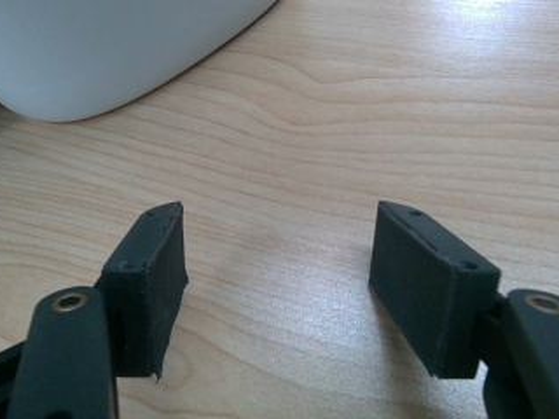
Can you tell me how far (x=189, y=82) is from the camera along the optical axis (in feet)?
0.544

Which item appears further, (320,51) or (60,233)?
(320,51)

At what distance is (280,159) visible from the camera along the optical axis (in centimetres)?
13.7

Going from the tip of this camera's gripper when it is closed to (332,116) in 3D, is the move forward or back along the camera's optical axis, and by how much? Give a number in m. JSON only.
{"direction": "forward", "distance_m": 0.033}

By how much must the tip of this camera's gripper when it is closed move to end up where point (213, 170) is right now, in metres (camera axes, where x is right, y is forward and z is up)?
(-0.023, 0.025, 0.021)

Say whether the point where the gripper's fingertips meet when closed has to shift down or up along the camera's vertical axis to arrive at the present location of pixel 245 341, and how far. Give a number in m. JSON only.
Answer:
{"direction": "down", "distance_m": 0.030}

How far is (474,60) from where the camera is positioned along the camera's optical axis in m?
0.154

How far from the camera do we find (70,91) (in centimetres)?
14.2

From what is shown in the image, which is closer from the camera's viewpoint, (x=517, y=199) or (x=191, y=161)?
(x=517, y=199)

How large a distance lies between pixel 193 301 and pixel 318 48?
12.1 centimetres

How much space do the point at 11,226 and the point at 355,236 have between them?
12.4 centimetres

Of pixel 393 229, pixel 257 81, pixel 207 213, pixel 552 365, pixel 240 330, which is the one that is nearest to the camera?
pixel 552 365

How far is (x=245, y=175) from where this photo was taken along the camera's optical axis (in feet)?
0.443

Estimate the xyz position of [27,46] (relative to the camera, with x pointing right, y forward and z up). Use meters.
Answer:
(-0.087, 0.122, 0.056)

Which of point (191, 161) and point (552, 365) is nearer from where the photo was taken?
point (552, 365)

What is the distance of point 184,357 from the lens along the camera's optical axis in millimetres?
103

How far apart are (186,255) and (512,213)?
0.327 feet

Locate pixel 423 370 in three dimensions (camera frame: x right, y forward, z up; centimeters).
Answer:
(3.5, 9.7, -4.0)

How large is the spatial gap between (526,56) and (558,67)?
0.43 inches

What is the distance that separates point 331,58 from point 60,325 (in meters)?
0.146

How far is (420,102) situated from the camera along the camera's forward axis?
14.5 centimetres

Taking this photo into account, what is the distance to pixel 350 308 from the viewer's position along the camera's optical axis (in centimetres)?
10.7

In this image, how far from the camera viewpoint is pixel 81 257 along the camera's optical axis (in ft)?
0.403

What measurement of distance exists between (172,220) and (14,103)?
0.115 meters

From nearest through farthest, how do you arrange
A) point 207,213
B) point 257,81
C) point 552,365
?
point 552,365 → point 207,213 → point 257,81

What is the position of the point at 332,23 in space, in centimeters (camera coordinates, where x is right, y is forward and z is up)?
(2.4, 17.7, 8.6)

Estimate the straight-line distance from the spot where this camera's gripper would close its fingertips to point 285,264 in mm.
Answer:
11
